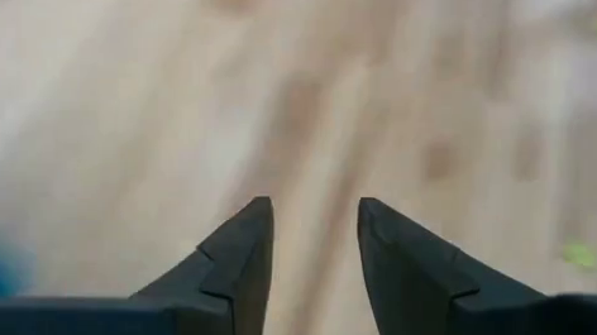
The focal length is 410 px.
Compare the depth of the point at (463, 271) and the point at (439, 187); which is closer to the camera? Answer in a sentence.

In this photo, of the point at (463, 271) and the point at (439, 187), the one closer to the camera is the point at (463, 271).

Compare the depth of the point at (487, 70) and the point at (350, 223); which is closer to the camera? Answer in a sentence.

In this photo, of the point at (487, 70) and the point at (350, 223), the one closer to the camera is the point at (350, 223).

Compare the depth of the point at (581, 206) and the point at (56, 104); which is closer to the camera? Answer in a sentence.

In this photo, of the point at (581, 206) and the point at (56, 104), the one closer to the camera is the point at (56, 104).

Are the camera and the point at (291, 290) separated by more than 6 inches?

Yes.

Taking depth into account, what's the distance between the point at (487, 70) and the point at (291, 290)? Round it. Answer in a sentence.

distance from the point at (487, 70) to the point at (291, 290) is roughly 11 inches

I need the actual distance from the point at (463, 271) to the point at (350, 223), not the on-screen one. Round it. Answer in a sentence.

Going straight from the point at (463, 271) to the point at (350, 223) covers 9 inches.

